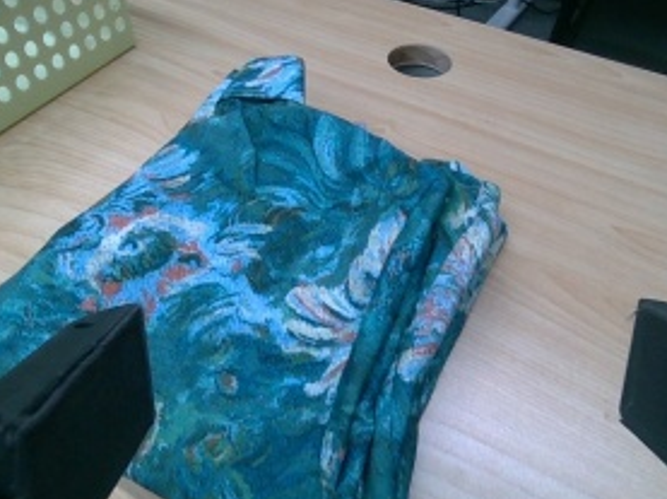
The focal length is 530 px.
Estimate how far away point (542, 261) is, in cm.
28.5
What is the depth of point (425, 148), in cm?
34.2
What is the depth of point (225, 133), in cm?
29.7
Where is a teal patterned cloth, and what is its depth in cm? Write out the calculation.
Position in the image: (297, 244)
Endpoints: (146, 488), (374, 135)
Apparent size = √((374 − 146)² + (488 − 135)²) = 420 px
Real size ≈ 19.6 cm
Depth = focal length × real size ÷ apparent size = 530 × 19.6 ÷ 420 = 24.7 cm
